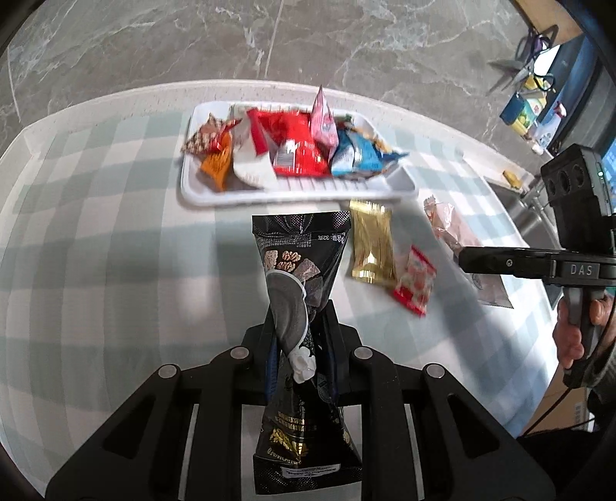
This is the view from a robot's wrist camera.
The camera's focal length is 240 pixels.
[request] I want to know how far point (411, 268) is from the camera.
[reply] 9 inches
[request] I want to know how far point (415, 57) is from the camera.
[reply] 11 inches
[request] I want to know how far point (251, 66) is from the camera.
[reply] 11 inches
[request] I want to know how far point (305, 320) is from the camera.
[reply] 3 inches
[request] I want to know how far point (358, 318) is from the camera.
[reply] 8 inches
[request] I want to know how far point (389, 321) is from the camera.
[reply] 8 inches
